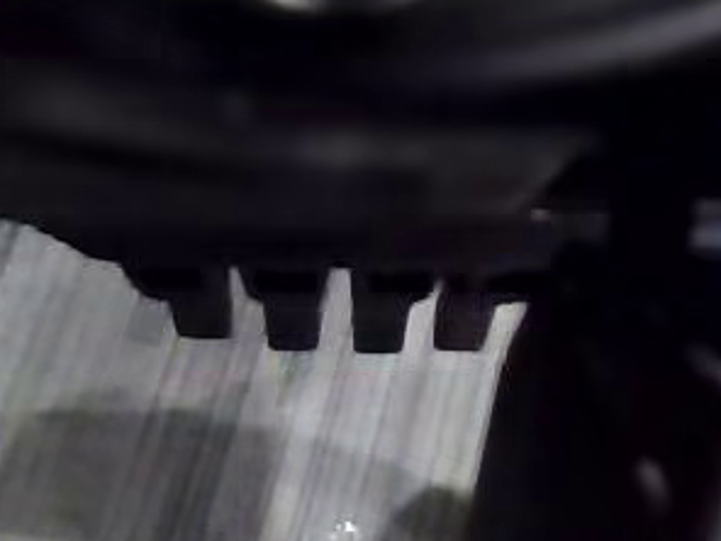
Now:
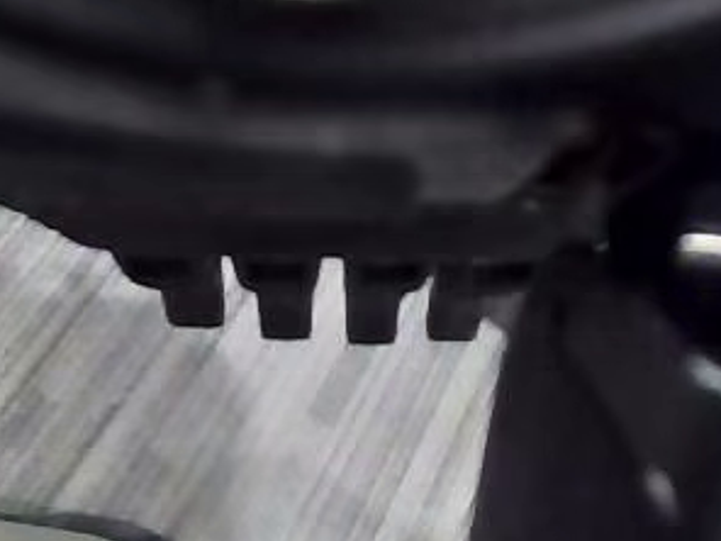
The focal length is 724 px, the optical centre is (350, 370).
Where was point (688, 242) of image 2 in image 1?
moved
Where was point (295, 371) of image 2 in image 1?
[102, 318]
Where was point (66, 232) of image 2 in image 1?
on the gripper
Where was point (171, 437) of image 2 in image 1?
out of view
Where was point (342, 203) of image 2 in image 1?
on the gripper
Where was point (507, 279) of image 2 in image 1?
on the gripper
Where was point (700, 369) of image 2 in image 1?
on the gripper
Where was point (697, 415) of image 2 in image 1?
on the gripper
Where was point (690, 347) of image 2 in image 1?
on the gripper
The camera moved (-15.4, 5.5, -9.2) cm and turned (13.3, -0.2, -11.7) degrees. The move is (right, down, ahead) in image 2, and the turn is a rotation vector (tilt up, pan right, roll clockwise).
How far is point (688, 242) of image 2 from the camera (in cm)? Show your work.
In image 1: it moved, so can't triangulate
Depth by eye ≈ 5.6 cm
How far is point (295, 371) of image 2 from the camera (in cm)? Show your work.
In image 1: (102, 318)
Lens distortion: small
Without the rotation = (102, 318) rotated by (-13.3, 0.2, 11.7) degrees = (103, 436)
Parallax in x = 103 - 295 = -192 px
Pixels from centre = 103 - 350 = -247 px
Depth = (focal length · move right - pixels from centre · move ahead) / parallax = (724 · (-15.4) - (-247) · (-9.2)) / (-192) = (-11149.6 - 2272.4) / (-192) = -13422 / (-192) = 69.9 cm
